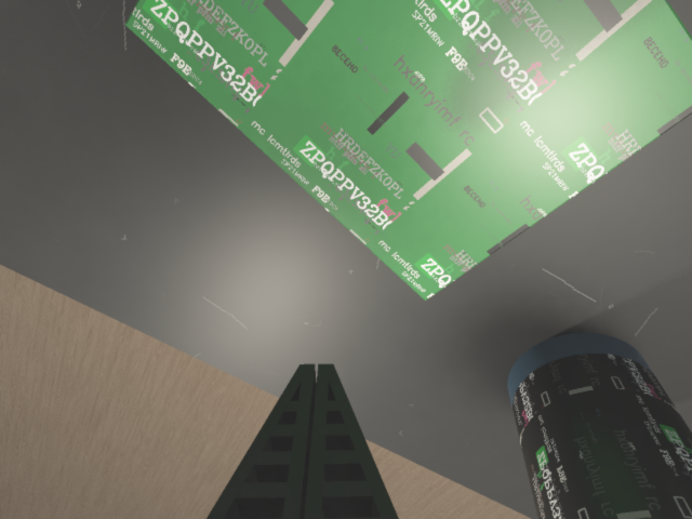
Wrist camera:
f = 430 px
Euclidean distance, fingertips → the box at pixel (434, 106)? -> 9.9 cm
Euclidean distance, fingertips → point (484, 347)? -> 12.9 cm
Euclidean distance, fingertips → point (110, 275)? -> 16.9 cm
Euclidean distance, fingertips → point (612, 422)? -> 12.3 cm
